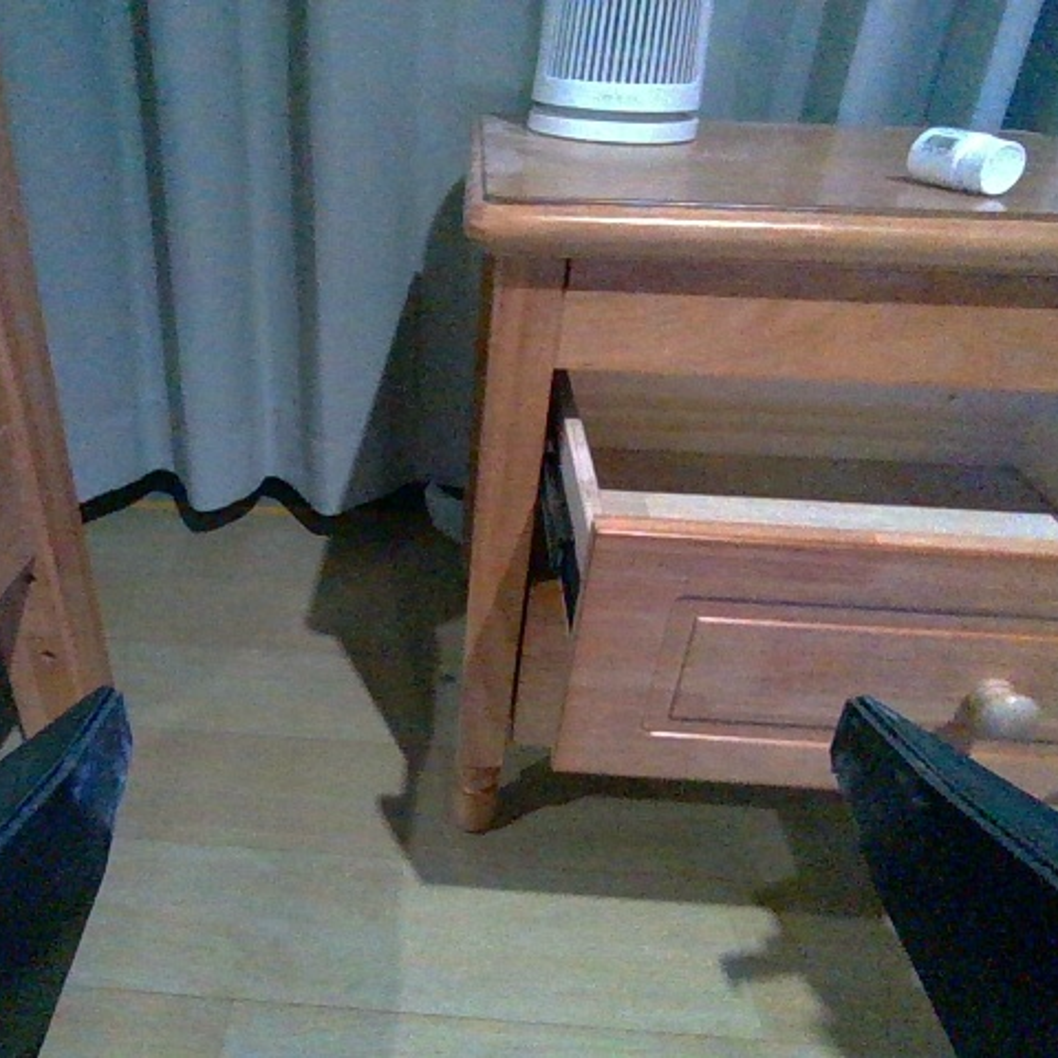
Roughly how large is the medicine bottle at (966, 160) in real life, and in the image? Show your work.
Real size ≈ 6.1 cm
Edge pixels: (908, 151), (1023, 170)
Size in the image = √((1023 − 908)² + (170 − 151)²) = 117 px
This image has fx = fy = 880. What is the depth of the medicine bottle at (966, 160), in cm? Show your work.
Distance from the camera = focal length × real size ÷ size in the image = 880 × 6.1 ÷ 117 = 45.9 cm
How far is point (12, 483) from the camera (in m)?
0.55
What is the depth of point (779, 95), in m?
0.80
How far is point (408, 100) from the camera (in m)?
0.83
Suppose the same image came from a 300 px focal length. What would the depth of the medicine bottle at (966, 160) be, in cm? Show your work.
Distance from the camera = focal length × real size ÷ size in the image = 300 × 6.1 ÷ 117 = 15.6 cm
